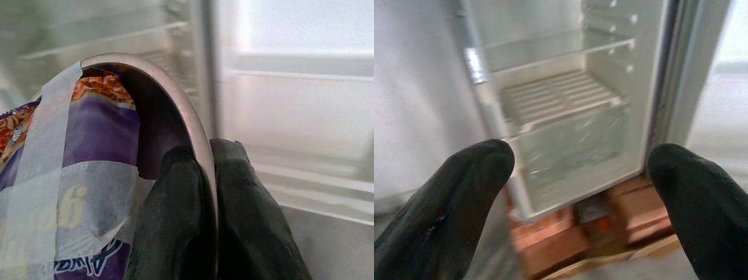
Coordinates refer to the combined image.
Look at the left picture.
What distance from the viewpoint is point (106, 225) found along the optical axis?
3.43 inches

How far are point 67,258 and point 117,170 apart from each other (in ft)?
0.110

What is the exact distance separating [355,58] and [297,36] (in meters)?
0.093

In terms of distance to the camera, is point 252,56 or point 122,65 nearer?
point 122,65

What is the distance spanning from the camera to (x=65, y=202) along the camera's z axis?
0.093 metres

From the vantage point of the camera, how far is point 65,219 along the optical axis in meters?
0.090

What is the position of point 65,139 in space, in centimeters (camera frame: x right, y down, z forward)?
(-5.1, 0.0, 10.7)

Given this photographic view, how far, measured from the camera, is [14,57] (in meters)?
0.530

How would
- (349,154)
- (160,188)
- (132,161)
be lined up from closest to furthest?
(160,188), (132,161), (349,154)

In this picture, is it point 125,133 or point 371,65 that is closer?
point 125,133

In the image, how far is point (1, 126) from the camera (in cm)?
13.5

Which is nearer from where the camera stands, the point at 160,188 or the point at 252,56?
the point at 160,188

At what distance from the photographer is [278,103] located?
48.0 centimetres

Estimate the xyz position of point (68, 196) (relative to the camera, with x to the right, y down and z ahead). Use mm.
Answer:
(-43, 20, 93)

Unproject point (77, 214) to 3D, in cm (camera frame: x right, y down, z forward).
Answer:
(-3.8, 2.6, 8.9)

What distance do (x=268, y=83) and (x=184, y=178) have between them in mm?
421

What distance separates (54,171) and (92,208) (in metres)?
0.027

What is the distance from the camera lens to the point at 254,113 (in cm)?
51.1

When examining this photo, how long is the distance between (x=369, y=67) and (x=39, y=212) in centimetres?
45.4

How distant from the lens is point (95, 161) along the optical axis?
9.7 cm

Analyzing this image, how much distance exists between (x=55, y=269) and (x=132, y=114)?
66 millimetres

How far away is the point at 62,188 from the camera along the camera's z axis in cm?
9.6

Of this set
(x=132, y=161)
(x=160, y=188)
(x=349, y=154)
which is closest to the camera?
(x=160, y=188)
